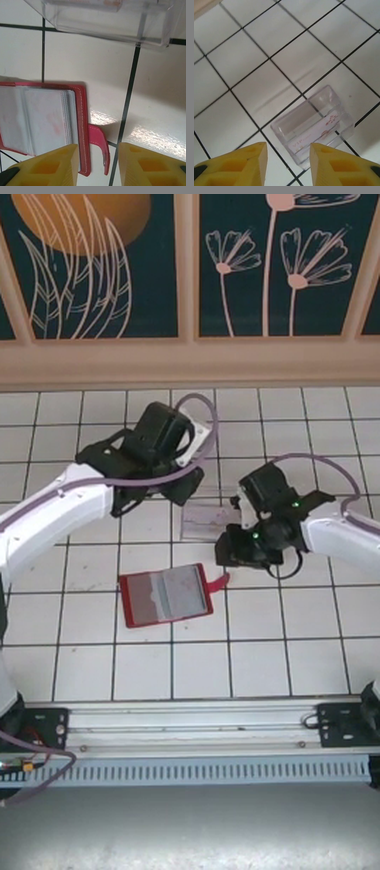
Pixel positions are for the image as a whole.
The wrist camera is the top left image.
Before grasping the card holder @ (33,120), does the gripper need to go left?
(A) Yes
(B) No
A
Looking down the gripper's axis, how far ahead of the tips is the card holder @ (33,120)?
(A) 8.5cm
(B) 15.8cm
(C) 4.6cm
A
